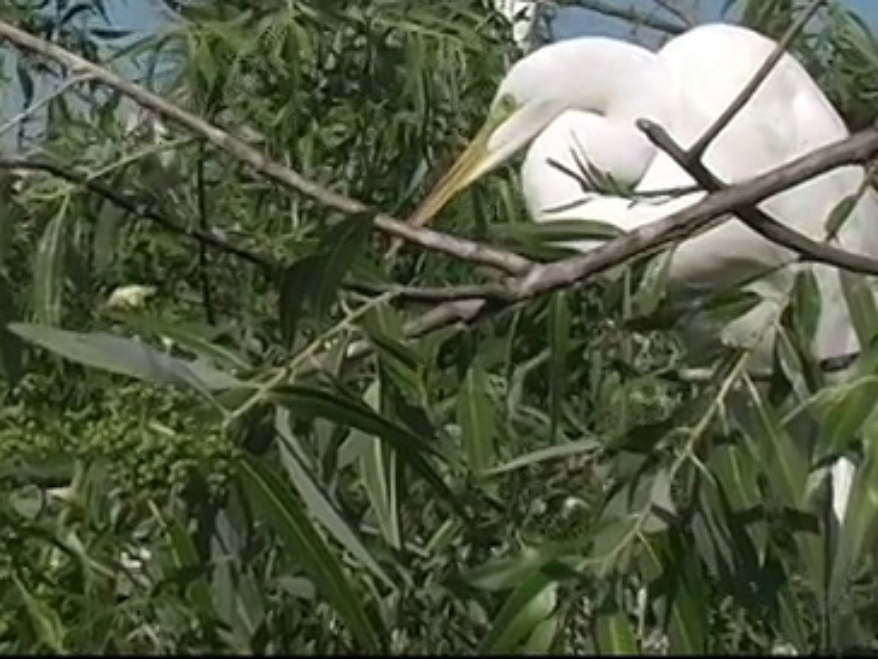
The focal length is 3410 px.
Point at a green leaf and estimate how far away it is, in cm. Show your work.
Location: (124, 358)
Edges: (8, 327), (242, 385)
Size in pixels = √((242 − 8)² + (385 − 327)²) = 241 px
Actual size ≈ 13.8 cm
Distance from the camera = focal length × actual size ÷ size in pixels = 3410 × 13.8 ÷ 241 = 195.3 cm
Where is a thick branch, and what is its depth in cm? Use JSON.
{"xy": [773, 223], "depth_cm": 216.7}
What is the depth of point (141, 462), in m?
1.859
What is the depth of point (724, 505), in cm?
204.2
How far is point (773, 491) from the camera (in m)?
2.081
